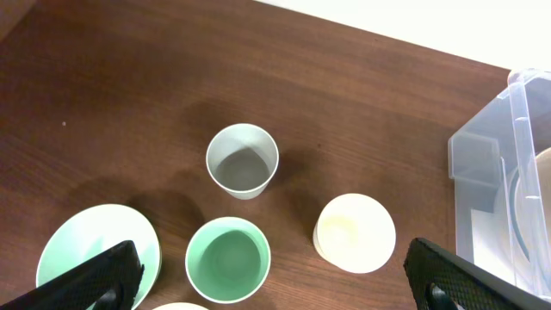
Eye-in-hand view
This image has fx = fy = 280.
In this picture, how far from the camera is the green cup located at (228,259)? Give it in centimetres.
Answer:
33.2
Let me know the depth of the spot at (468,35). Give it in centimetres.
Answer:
44.3
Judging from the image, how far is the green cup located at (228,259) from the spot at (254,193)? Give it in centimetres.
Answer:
9.0
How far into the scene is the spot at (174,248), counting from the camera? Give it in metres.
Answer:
0.337
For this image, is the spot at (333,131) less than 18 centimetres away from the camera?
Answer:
No
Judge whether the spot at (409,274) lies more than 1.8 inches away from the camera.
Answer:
Yes
